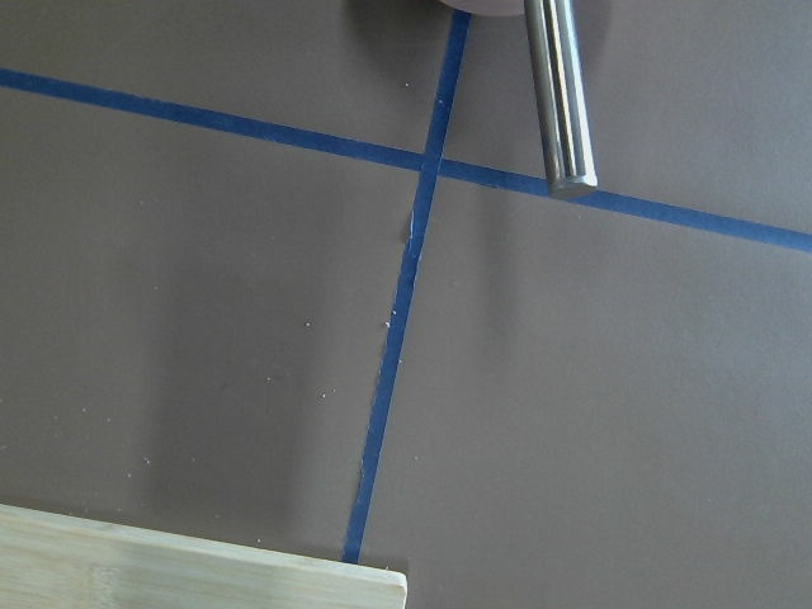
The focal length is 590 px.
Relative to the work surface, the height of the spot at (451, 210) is 0.00 m.
